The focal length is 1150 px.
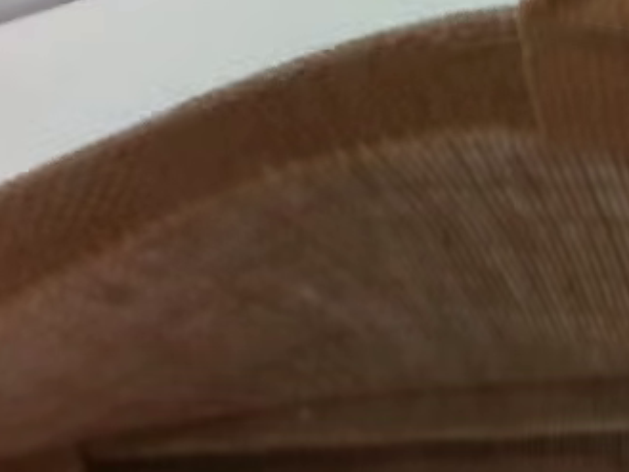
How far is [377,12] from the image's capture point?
64.7 cm

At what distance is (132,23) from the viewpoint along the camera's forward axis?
68.8 centimetres

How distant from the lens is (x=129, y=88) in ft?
2.06

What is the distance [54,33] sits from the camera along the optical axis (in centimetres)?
69.3

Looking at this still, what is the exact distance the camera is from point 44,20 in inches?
27.93
